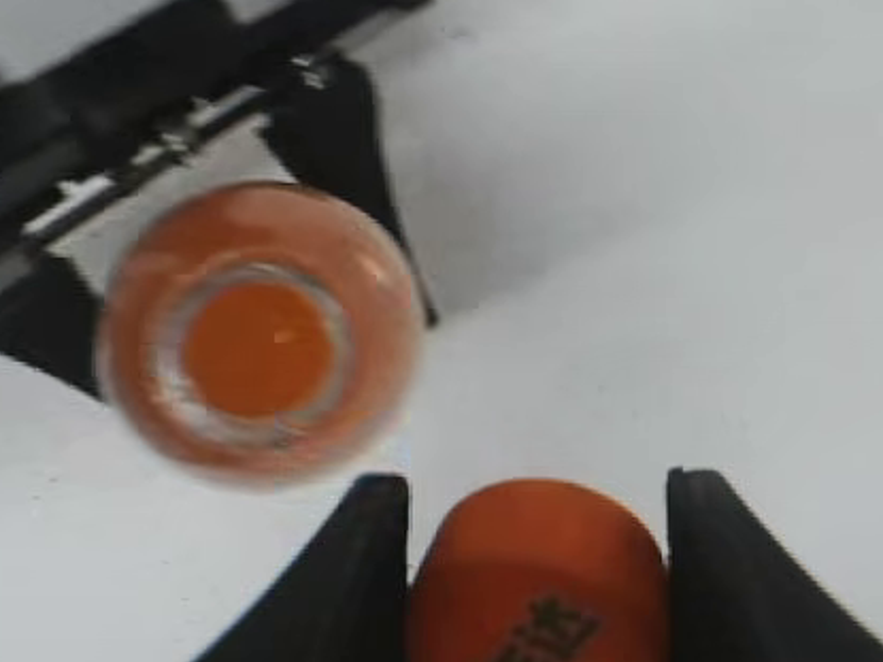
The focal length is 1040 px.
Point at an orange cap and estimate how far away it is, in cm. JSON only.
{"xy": [541, 616], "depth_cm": 10.5}
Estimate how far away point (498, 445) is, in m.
0.392
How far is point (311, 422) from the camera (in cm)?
16.2
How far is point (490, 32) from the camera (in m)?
0.388
